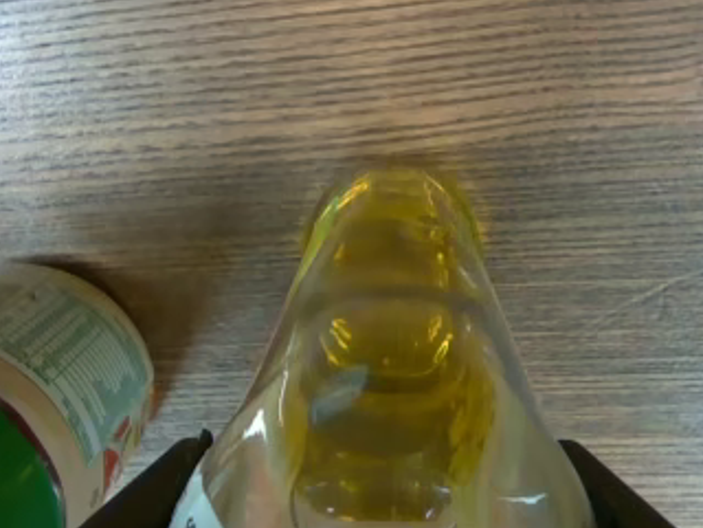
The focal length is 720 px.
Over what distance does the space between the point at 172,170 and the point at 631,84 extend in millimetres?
119

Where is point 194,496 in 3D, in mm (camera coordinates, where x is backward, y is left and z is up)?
(-78, 17, -24)

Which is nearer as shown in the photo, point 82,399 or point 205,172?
point 82,399

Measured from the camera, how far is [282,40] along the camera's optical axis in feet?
0.57

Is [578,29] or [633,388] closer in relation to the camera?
[578,29]

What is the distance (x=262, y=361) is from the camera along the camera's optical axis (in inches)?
7.76

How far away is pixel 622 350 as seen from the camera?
193 millimetres

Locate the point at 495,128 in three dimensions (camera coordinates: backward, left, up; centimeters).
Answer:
(-17.7, -3.6, 3.4)

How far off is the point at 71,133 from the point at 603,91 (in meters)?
0.14

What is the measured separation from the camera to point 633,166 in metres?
0.18

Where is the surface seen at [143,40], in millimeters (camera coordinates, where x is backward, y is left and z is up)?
(-176, 52, 56)

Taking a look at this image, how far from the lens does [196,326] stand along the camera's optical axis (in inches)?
7.88

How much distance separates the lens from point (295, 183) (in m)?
0.18

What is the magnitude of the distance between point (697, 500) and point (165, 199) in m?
0.17

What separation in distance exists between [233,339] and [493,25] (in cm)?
10.8

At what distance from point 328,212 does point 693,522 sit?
14.0cm

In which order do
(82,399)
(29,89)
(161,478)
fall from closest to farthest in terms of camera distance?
(161,478), (82,399), (29,89)

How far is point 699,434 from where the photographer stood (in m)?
0.20

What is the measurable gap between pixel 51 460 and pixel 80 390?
0.064 ft

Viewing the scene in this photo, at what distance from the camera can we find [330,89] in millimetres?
177

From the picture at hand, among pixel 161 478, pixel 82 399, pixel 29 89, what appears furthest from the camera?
pixel 29 89

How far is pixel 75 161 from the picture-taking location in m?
0.19
